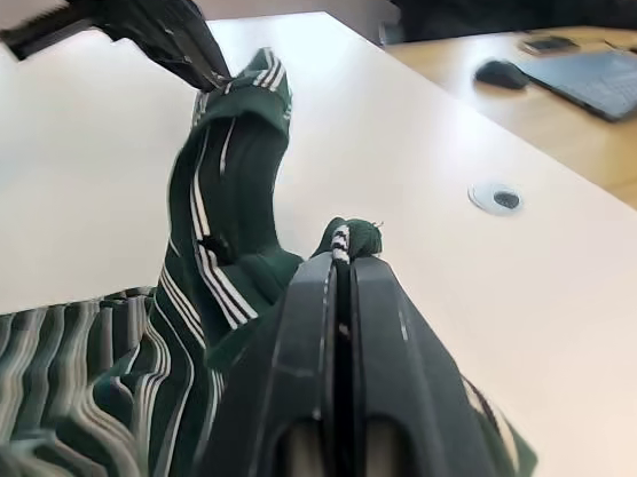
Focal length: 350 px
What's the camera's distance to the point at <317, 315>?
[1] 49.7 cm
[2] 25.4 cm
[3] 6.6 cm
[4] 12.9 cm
3
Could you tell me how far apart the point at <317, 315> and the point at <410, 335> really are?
1.8 cm
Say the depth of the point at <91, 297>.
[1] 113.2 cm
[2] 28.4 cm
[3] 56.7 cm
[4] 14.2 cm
2
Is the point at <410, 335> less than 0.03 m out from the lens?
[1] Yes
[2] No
2
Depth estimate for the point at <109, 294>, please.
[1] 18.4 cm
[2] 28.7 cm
2
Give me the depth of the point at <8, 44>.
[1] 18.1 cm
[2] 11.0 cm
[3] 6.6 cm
1
